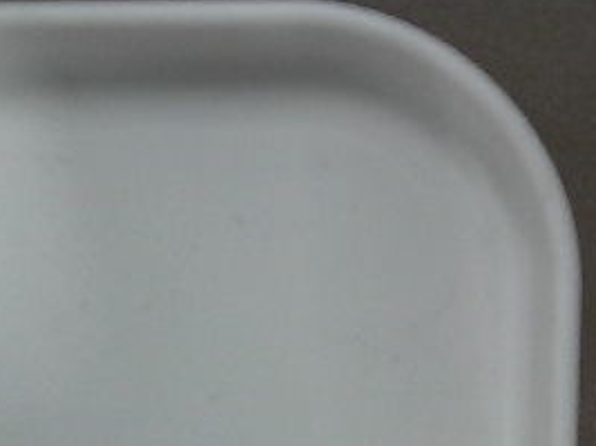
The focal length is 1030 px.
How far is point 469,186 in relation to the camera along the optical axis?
0.14 meters

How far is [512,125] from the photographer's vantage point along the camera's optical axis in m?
0.14

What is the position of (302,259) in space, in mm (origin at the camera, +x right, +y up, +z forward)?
(1, -5, 140)

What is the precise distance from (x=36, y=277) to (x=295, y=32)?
48mm

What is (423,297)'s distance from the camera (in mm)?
139

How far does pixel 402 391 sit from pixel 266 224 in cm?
2.9

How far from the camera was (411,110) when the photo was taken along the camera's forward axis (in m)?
0.14

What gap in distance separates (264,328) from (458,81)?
0.141 feet

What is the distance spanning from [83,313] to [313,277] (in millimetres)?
31

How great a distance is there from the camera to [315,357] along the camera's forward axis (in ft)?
0.46

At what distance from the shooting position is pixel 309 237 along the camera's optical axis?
0.458ft

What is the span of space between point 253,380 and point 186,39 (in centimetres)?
4.6

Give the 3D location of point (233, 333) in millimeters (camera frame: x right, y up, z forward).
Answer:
(-9, -15, 141)

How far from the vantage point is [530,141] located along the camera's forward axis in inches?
5.64

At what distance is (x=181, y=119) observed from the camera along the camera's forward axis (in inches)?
5.55

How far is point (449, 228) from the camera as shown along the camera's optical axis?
0.14 m

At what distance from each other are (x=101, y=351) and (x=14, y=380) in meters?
0.01

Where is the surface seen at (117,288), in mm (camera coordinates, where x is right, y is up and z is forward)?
(-24, -9, 143)
